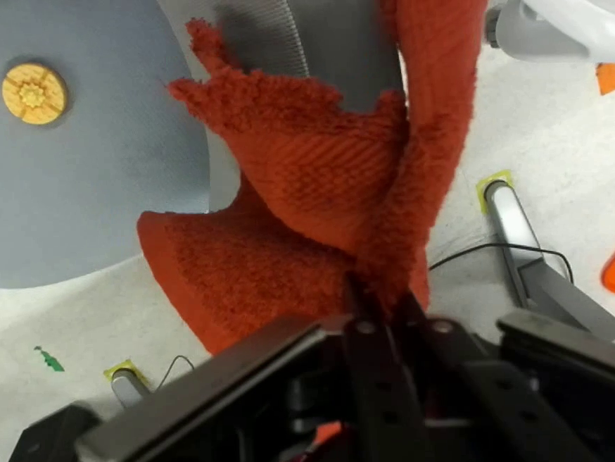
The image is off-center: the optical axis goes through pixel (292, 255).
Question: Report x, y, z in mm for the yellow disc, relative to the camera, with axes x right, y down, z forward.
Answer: (-314, -198, 638)

